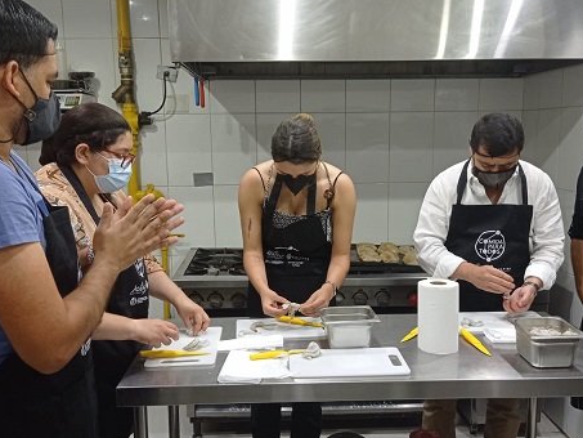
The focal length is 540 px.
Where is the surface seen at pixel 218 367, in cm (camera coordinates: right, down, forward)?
(-19, 39, 142)

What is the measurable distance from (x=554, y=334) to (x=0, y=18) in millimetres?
1437

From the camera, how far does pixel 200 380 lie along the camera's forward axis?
4.41 ft

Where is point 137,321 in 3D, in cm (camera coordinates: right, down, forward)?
(-40, 27, 141)

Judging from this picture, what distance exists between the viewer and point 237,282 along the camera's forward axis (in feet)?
8.19

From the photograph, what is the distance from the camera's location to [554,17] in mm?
2233

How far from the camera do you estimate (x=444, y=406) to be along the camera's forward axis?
2083 millimetres

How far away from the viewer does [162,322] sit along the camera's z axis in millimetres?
1465

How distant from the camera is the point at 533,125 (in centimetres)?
294

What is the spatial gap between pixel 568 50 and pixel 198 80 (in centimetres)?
170

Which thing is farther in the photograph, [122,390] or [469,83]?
[469,83]

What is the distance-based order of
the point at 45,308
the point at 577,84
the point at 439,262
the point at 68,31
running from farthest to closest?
the point at 68,31, the point at 577,84, the point at 439,262, the point at 45,308

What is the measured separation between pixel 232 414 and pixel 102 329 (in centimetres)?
148

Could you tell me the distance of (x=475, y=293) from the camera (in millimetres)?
2099

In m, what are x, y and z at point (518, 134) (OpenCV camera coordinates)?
(0.79, -0.29, 1.89)

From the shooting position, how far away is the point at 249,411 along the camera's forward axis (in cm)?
264

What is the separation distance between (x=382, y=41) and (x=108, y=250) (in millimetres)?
1587

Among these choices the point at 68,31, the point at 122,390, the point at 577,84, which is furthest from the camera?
the point at 68,31

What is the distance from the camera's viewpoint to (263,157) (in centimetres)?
307

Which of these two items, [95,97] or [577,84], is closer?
[577,84]

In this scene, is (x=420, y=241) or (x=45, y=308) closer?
(x=45, y=308)

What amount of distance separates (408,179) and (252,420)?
1651 mm

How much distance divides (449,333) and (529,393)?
250 mm
